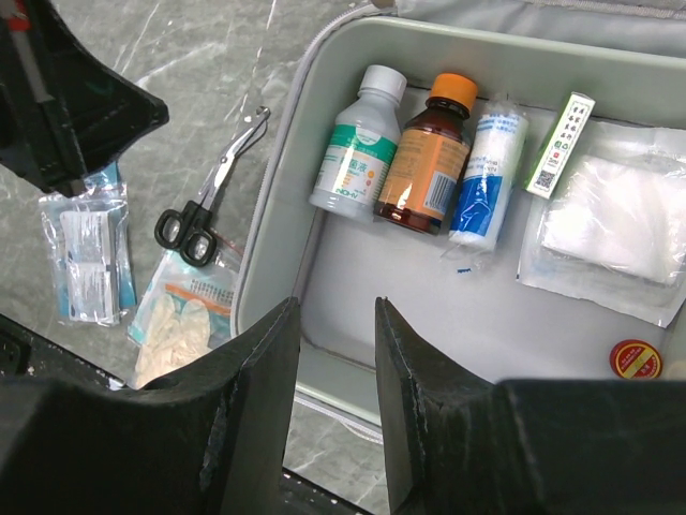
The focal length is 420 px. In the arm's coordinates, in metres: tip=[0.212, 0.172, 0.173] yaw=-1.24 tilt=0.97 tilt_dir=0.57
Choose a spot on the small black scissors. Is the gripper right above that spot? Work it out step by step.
Small black scissors: at (184, 231)
Going straight down, the gripper lands at: (417, 294)
Offset right in the image: about -0.195 m
Offset up in the image: about 0.050 m
Image right, in the arm's axes = (cos(yaw), sin(yaw)) = (cos(-1.24), sin(-1.24)) = (0.325, -0.946)
Image up, in the arm's axes = (-sin(yaw), cos(yaw)) = (0.946, 0.325)
Move = offset right * image right + offset up * image up = -0.195 * (0.325, -0.946) + 0.050 * (0.946, 0.325) = (-0.016, 0.201) m
New position = tip + move = (0.212, 0.172) + (-0.016, 0.201) = (0.196, 0.373) m
Distance to move = sqrt((-0.016)^2 + 0.201^2) = 0.202 m
Lined up (within 0.02 m)? 0.202 >= 0.02, so no
